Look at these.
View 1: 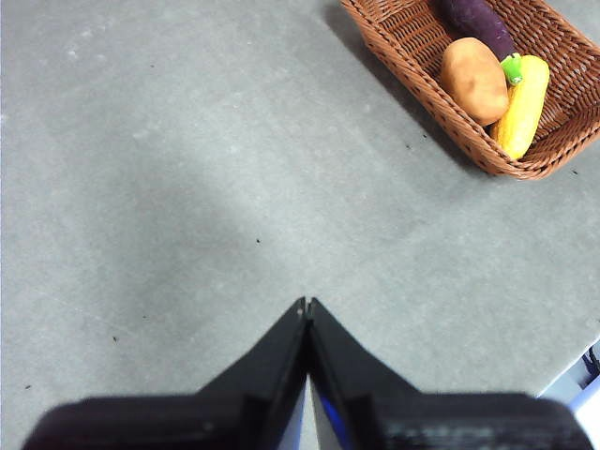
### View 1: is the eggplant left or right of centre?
Right

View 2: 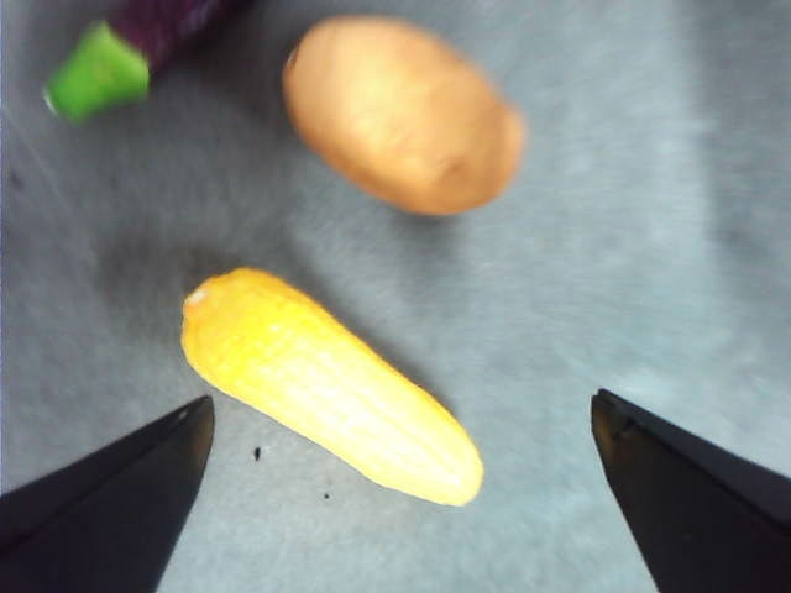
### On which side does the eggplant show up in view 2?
Left

